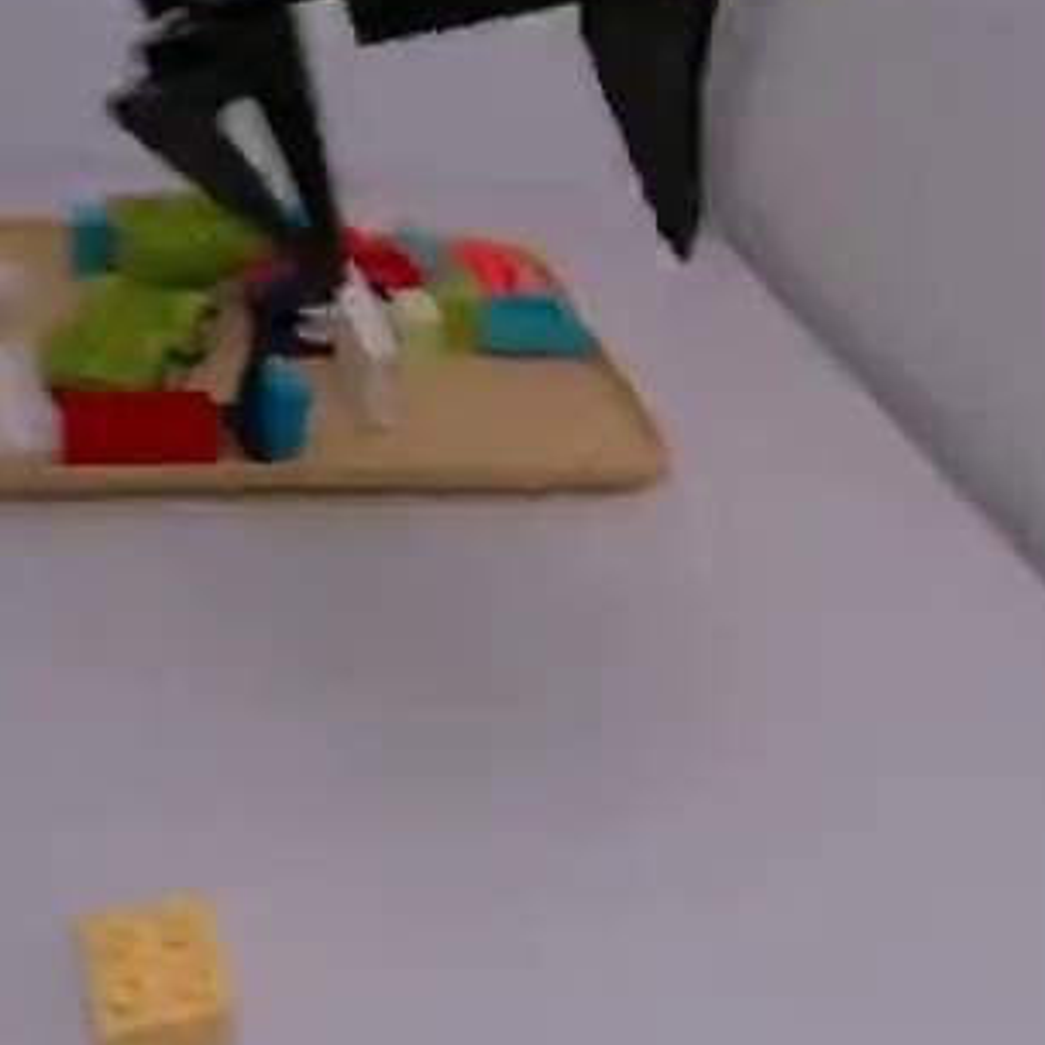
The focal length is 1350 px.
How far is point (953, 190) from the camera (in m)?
0.72
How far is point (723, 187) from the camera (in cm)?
98.6
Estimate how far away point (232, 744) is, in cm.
44.4
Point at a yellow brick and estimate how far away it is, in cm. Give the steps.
Pixel: (156, 988)
Endpoints: (87, 1002), (229, 974)
Size in the image = √((229 − 87)² + (1002 − 974)²) = 145 px
Physical size ≈ 3.5 cm
Depth = focal length × physical size / size in the image = 1350 × 3.5 / 145 = 32.6 cm
